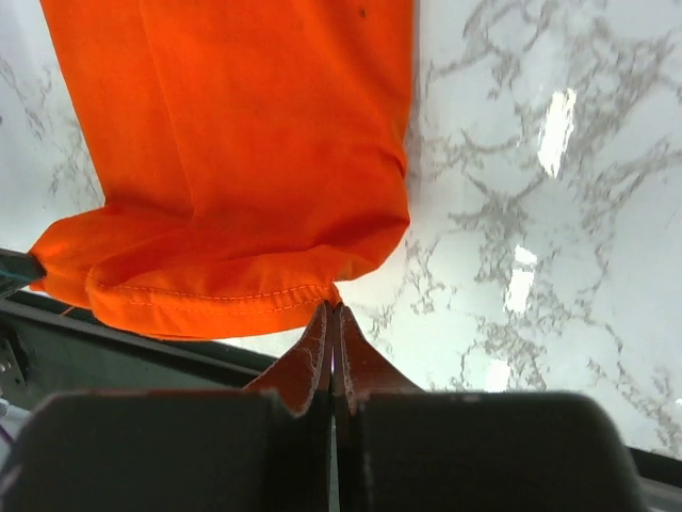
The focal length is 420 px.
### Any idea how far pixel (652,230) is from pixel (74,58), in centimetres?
29.6 cm

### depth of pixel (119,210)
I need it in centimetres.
25.1 cm

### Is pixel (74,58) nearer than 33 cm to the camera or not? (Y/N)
Y

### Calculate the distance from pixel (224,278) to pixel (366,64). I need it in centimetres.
10.6 cm

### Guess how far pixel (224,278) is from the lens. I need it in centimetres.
16.9 cm

